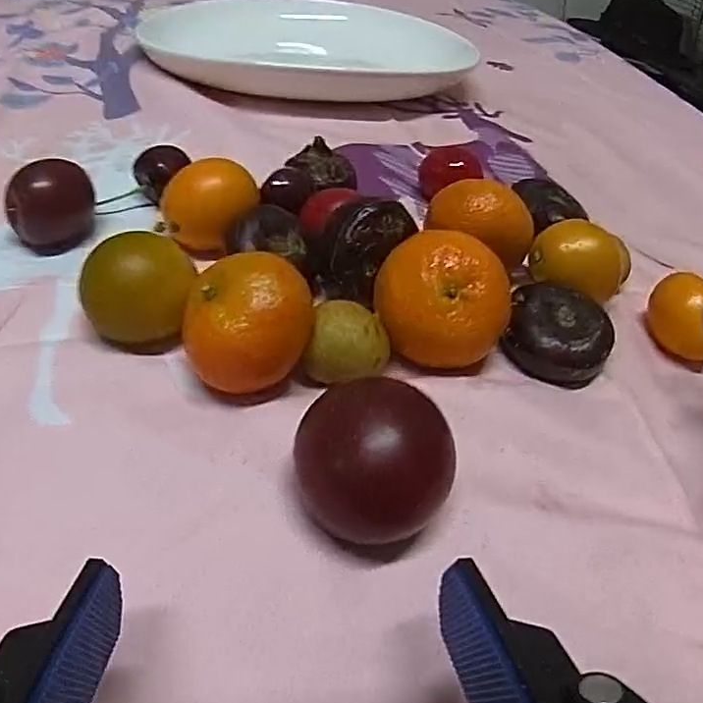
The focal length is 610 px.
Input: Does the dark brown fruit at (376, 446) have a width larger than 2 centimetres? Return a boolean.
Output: true
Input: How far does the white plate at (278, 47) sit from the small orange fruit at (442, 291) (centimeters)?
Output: 36.2
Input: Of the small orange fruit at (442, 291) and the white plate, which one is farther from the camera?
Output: white plate
